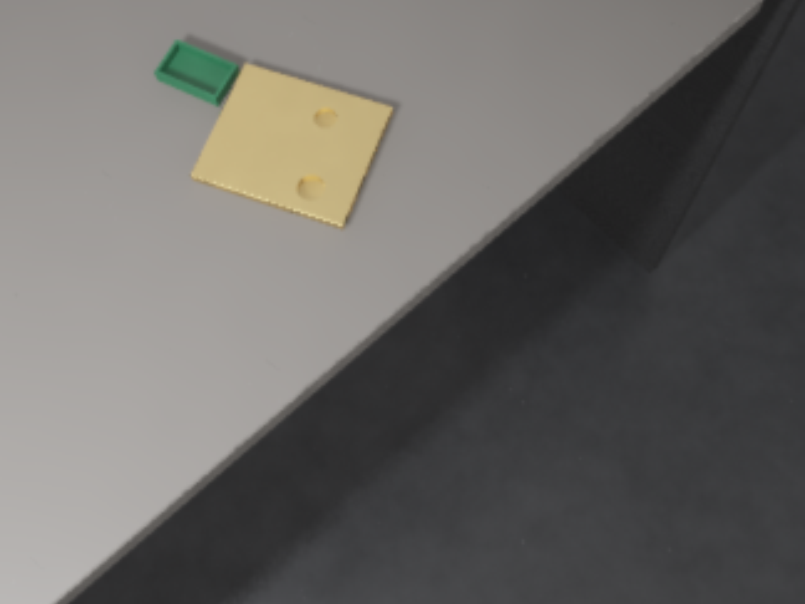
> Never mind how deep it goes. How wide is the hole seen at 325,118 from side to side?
roughly 1 in
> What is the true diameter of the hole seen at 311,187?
roughly 1 in
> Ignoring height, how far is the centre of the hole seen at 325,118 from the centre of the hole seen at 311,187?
roughly 3 in
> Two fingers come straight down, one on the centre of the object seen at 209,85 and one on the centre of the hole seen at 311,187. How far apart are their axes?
roughly 7 in
